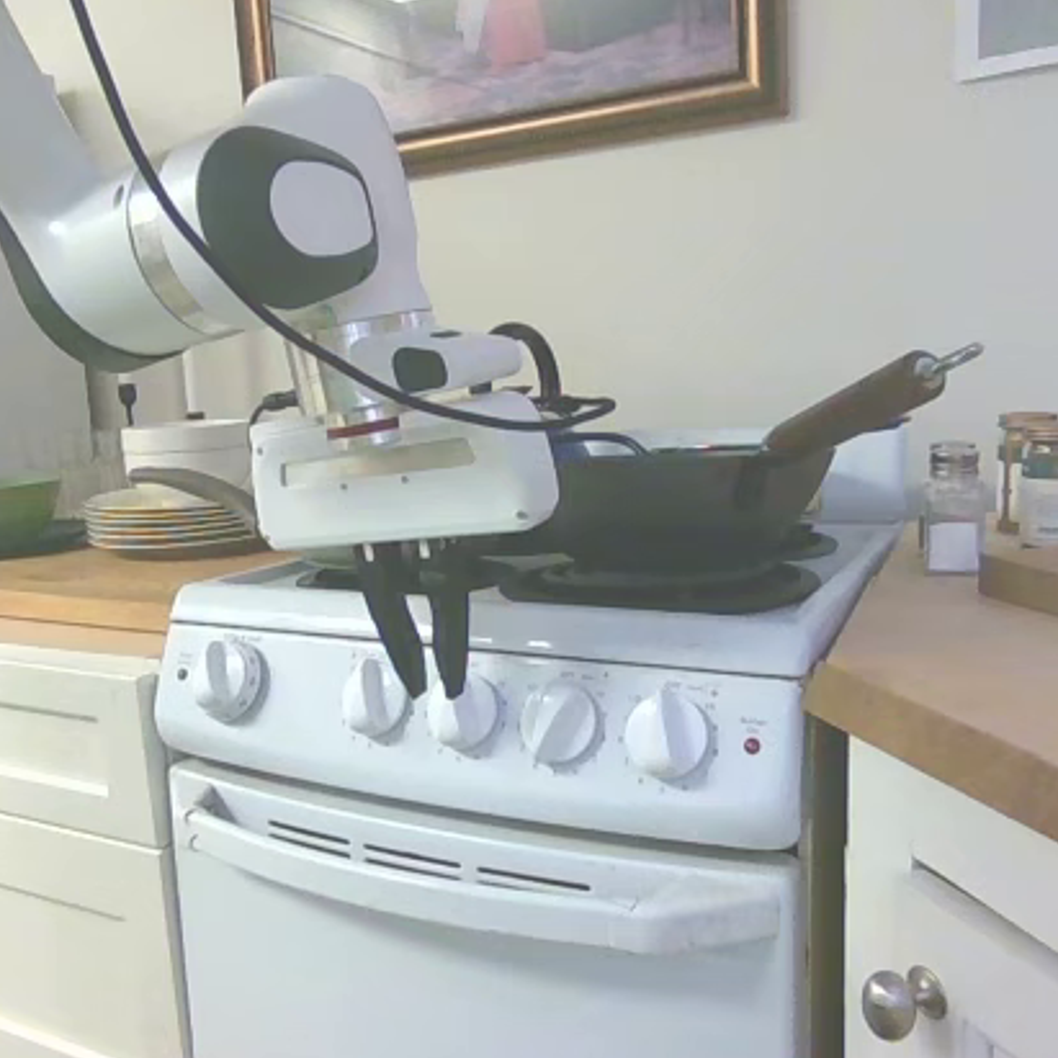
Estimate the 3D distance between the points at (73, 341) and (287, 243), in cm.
14.1
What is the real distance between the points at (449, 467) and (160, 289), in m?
0.172
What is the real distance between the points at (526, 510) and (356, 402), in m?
0.108
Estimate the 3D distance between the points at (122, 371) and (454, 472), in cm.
18.8
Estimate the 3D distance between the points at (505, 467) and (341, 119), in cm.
19.9
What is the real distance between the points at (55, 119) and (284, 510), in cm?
24.4
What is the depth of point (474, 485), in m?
0.548
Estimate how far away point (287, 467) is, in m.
0.620
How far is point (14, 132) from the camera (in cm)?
48.9
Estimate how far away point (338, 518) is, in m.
0.604
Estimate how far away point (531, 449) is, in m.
0.542
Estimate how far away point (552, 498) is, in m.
0.551
